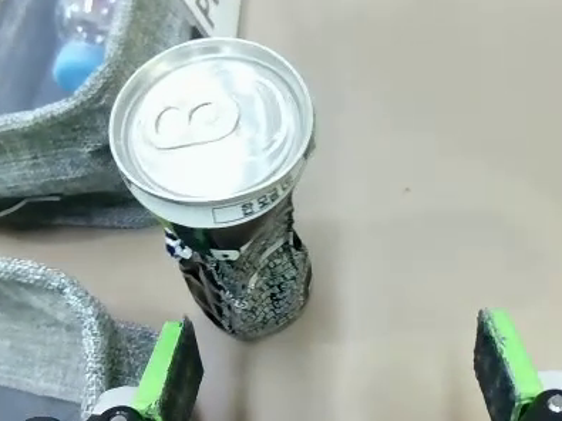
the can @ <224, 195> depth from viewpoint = 12 centimetres
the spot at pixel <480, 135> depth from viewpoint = 27 centimetres
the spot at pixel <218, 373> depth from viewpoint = 23 centimetres
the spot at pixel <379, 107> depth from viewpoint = 28 centimetres
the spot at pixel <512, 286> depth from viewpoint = 23 centimetres
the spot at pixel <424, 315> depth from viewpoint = 23 centimetres
